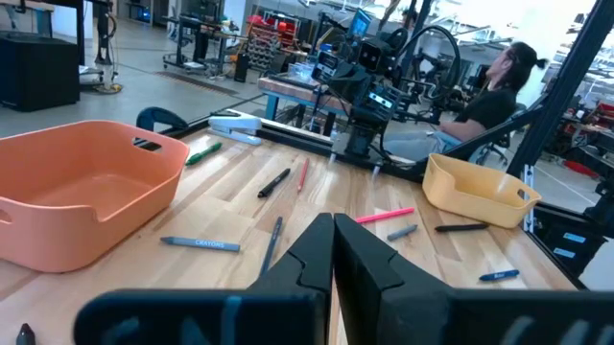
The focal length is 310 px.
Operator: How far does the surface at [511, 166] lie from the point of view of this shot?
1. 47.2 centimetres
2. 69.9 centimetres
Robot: 2
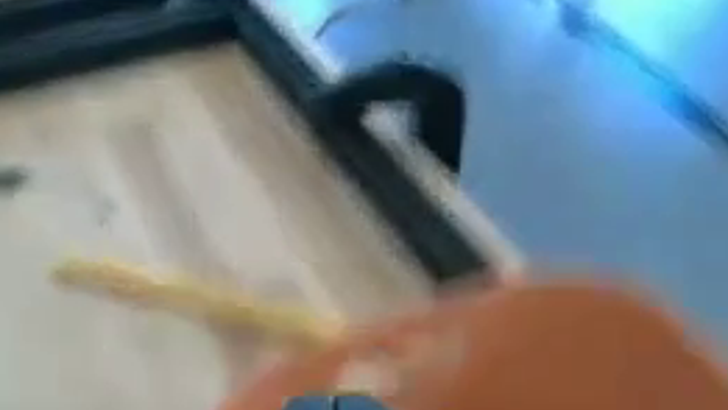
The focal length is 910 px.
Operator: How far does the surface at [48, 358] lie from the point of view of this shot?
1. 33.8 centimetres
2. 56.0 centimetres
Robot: 1
